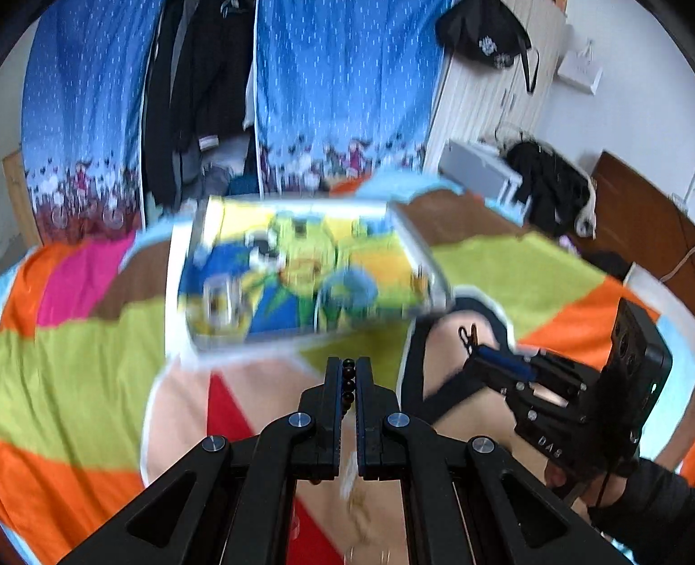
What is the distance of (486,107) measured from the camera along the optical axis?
0.945 meters

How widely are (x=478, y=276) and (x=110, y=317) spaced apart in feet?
1.993

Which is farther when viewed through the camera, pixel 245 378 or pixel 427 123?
pixel 427 123

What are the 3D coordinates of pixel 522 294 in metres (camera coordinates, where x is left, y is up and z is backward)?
(-0.335, -0.020, -0.455)

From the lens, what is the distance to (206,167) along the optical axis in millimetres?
1155

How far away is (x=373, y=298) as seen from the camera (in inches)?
13.66

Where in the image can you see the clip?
(468, 336)

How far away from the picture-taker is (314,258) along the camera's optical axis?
0.411m

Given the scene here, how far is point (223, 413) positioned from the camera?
26.2 cm

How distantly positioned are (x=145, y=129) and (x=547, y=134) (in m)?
1.861

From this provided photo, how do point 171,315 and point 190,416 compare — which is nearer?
point 190,416

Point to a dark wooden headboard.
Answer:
(637, 224)

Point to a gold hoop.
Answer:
[366, 556]

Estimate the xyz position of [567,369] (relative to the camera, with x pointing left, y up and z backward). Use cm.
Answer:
(-19.6, -7.4, -17.9)

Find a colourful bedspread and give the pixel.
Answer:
(73,360)

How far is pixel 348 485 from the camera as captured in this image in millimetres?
264

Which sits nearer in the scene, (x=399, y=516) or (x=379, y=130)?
(x=399, y=516)

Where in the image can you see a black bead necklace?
(348, 382)

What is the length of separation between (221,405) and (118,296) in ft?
0.822

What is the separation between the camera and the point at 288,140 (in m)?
0.844

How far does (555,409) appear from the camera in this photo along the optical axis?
0.452 ft

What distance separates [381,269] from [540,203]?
78.8 centimetres
